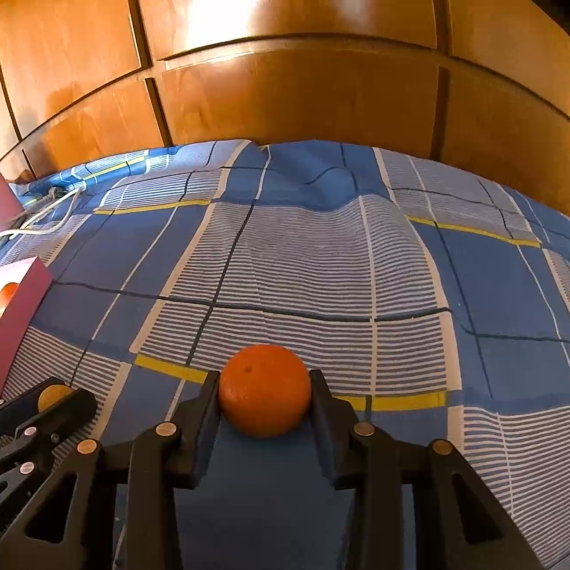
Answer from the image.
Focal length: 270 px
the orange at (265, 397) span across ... 3.6 centimetres
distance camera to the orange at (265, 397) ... 9.5 centimetres
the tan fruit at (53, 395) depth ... 10.8 centimetres
